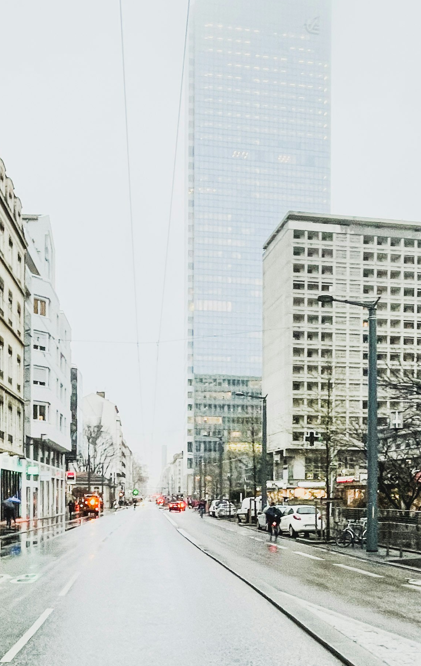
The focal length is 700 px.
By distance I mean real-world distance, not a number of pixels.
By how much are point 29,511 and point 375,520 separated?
4042 centimetres

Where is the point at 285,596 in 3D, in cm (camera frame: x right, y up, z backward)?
(143, -504, -1276)

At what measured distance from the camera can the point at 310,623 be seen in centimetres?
1000

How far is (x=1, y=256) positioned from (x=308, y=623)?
45.2 metres

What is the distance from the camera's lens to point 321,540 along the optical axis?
105 ft

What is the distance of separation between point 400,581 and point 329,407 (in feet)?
71.8

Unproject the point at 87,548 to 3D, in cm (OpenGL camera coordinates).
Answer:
(-475, -840, -2626)

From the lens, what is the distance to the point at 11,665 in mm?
7641

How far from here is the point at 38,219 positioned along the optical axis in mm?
73220

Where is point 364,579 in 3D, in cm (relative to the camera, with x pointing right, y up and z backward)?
(384, -617, -1672)

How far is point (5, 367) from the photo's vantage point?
51629 mm

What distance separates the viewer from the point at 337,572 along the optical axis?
59.5ft

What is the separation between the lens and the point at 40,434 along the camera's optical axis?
200 ft

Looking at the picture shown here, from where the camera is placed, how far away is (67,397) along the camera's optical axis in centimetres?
7782

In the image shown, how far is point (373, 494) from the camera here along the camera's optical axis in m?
24.6

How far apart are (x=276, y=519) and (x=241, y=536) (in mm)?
3515
